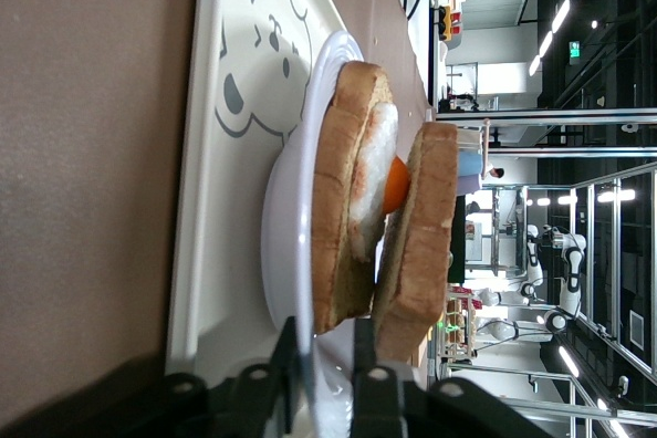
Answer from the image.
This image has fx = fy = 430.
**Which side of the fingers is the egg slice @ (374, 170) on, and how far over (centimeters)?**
1.8 right

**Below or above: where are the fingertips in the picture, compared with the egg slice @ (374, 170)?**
below

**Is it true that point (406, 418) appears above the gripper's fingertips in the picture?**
no

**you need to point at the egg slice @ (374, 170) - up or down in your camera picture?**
up

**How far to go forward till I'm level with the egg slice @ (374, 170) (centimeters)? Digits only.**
2.5

